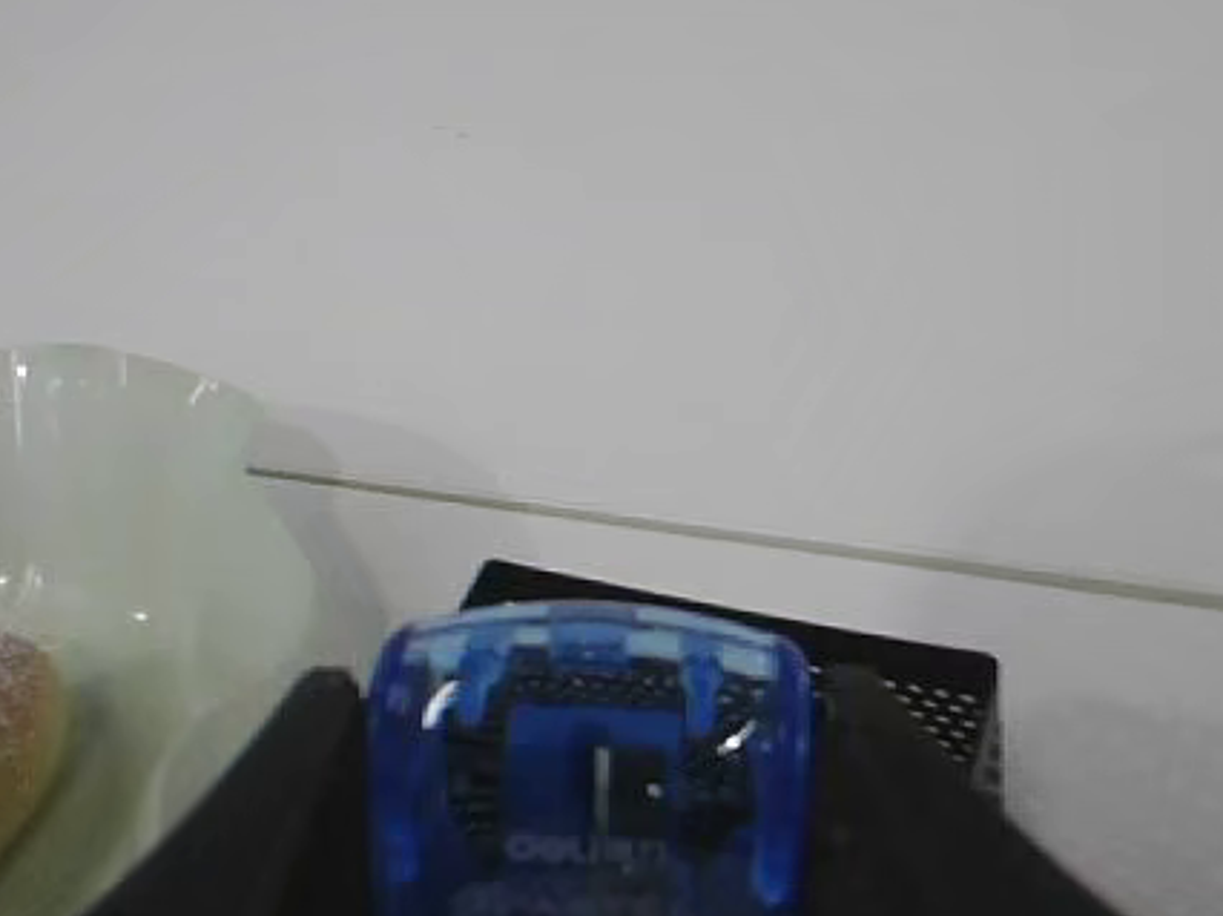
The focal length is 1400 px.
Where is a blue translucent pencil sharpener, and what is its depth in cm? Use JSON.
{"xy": [589, 768], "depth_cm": 10.7}
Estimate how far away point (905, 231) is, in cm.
40.0
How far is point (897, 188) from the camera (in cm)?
41.6
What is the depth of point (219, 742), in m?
0.257
